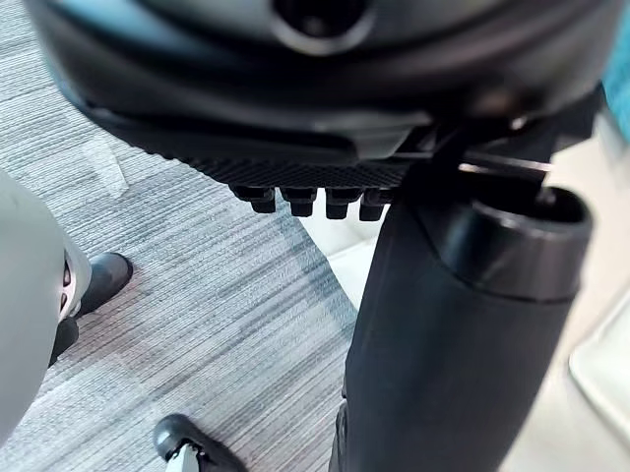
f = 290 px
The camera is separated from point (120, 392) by 485 millimetres.
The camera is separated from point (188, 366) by 515 millimetres.
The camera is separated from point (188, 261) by 536 millimetres.
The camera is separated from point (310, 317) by 583 millimetres.
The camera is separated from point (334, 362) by 584 millimetres.
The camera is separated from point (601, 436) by 242 millimetres.
